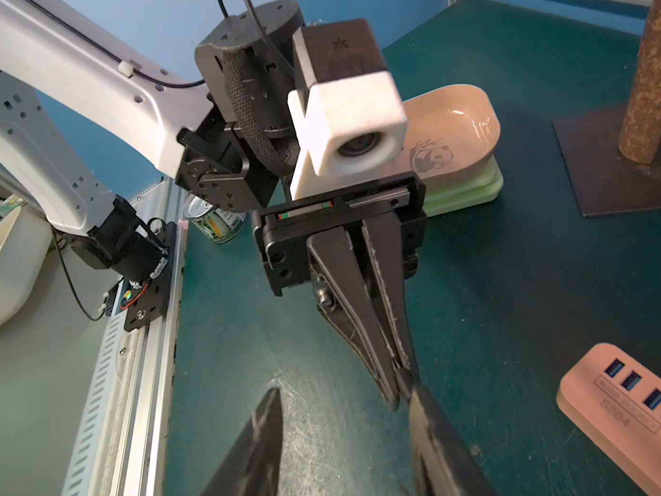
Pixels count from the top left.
How far off is pixel (152, 404) from pixel (319, 414) (cm)? Answer: Best guess: 23.0 cm.
How far off is pixel (319, 414) from whoever took this picture (cm)? Answer: Maybe 31.1 cm.
Camera distance of pixel (152, 404) (cm)? Answer: Pixel (152, 404) sits about 40.7 cm away.
Camera-to-pixel (297, 16) range (cm)? Answer: I'd say 18.1 cm.
Need depth of pixel (423, 401) from the camera. Answer in cm. Answer: 8.6 cm, roughly.
depth of pixel (43, 179)
Answer in cm. Answer: About 37.5 cm.
At what distance from the camera does pixel (374, 0) appear (cm)? Answer: I'd say 66.6 cm.
How far is pixel (72, 268) from me, looking through this camera (cm)? Answer: It's 72.6 cm away.
